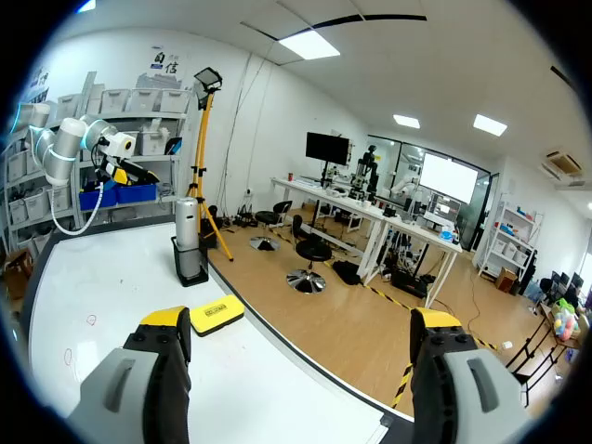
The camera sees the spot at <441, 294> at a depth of 186 cm.
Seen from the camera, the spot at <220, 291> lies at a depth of 41 cm.
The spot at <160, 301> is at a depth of 32 cm.
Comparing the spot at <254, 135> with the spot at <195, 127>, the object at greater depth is the spot at <254, 135>.
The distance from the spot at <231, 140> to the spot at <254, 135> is 40 cm.
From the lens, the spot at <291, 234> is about 283 cm away.
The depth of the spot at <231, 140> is 250 cm.
